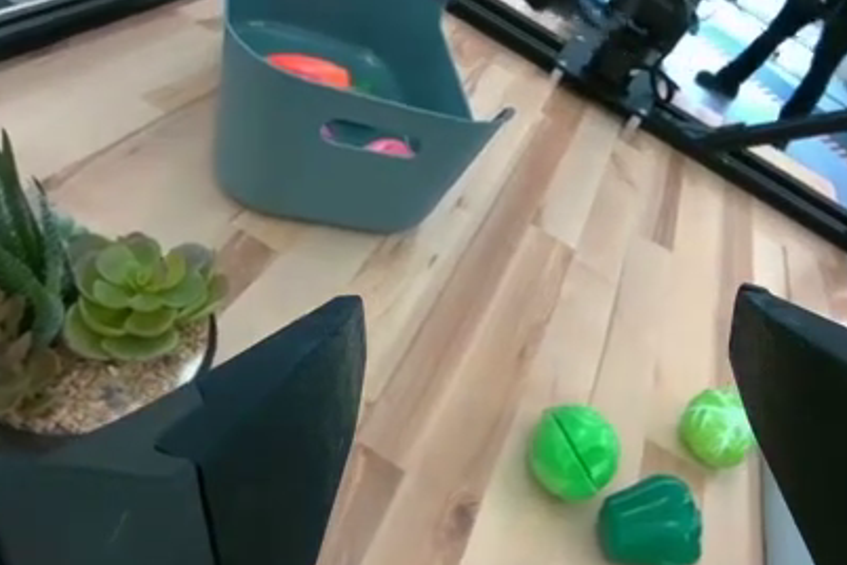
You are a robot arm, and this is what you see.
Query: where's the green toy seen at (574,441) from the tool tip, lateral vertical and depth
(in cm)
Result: The fingertips need to go 4.0cm right, 19.1cm down and 20.6cm forward.
